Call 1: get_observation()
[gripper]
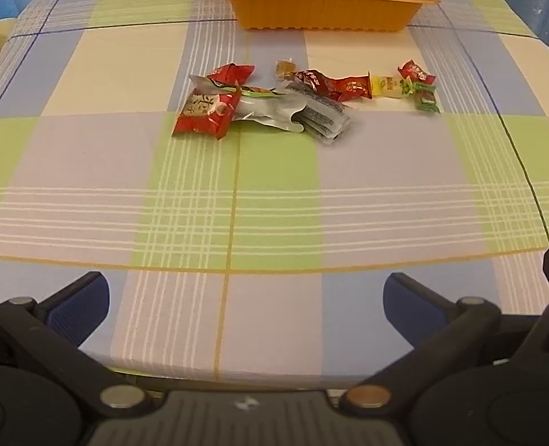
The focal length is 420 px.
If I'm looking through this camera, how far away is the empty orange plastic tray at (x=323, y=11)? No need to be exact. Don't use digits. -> four hundred fifty-seven millimetres
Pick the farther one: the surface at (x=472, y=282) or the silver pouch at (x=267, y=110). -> the silver pouch at (x=267, y=110)
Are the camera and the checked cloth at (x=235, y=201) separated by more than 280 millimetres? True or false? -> true
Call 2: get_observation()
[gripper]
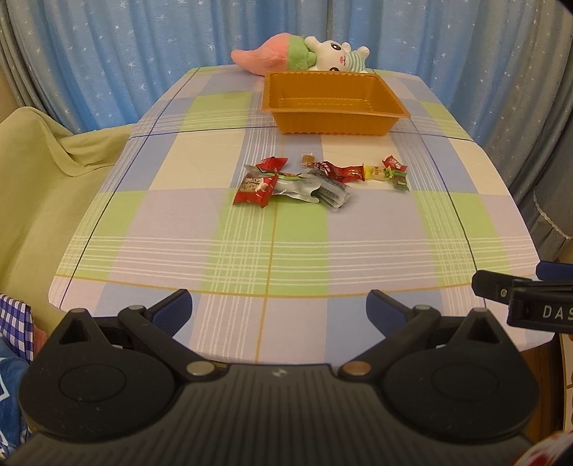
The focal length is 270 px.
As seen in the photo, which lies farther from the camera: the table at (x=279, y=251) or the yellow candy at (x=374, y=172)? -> the yellow candy
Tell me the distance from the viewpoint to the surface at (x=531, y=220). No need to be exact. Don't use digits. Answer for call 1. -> three hundred forty-eight millimetres
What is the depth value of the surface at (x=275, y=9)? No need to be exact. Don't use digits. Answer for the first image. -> four hundred fifty-one millimetres
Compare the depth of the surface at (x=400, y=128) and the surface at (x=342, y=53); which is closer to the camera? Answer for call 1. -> the surface at (x=400, y=128)
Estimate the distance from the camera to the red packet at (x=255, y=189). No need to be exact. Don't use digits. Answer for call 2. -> three hundred fifty-eight millimetres
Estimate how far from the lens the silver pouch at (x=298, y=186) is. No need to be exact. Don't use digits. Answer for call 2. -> three hundred seventy-four millimetres
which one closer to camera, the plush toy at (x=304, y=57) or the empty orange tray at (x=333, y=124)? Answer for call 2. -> the empty orange tray
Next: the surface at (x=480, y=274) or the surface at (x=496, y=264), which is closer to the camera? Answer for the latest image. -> the surface at (x=480, y=274)
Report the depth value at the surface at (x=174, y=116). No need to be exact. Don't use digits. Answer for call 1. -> four hundred seven millimetres
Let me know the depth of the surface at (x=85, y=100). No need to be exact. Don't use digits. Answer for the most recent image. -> eight hundred ninety-seven millimetres
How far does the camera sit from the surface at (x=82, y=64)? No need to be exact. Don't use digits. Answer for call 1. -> four hundred fifty-two millimetres
